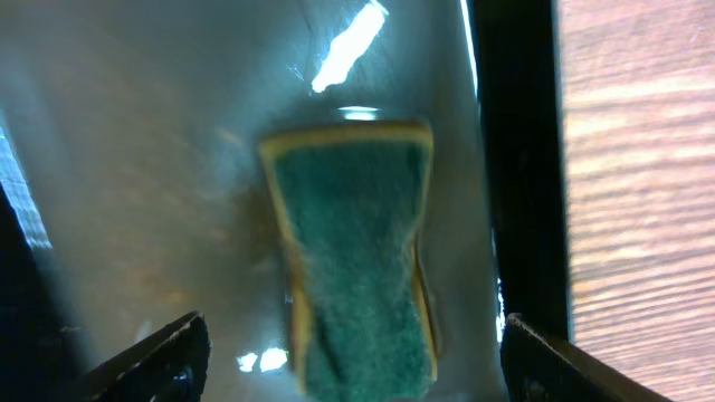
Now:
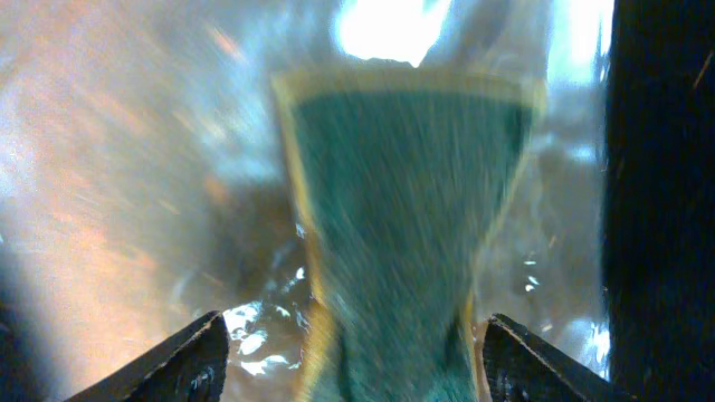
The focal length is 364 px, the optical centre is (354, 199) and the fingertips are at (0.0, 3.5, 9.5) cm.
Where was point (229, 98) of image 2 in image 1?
[229, 167]
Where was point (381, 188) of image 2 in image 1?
[334, 211]
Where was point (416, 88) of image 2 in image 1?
[348, 142]
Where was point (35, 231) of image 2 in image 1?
[88, 273]
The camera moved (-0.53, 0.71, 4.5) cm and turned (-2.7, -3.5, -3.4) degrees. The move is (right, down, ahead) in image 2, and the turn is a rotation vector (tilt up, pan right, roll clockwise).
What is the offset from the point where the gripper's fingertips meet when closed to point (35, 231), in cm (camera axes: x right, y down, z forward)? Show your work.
Same point in image 1: (88, 273)
Lens distortion: small
With the camera's turn undone = (88, 273) rotated by (2.7, 3.5, 3.4) degrees = (119, 238)
Disparity in x = 119 − 35 = 84 px
Pixels from centre = 119 − 354 = -235 px
Depth = (focal length × move right − pixels from centre × move ahead) / disparity = (364 × (-0.53) − (-235) × 4.5) / 84 = (-192.92 − (-1057.5)) / 84 = 864.58 / 84 = 10.3 cm
Right of the camera ≈ -9.2 cm
Down from the camera ≈ 0.9 cm
Offset = (right, down, depth) − fingertips = (-9.2, 0.9, 10.3) − (0.0, 3.5, 9.5) = (-9.2, -2.6, 0.8) cm
Between the fingers? no
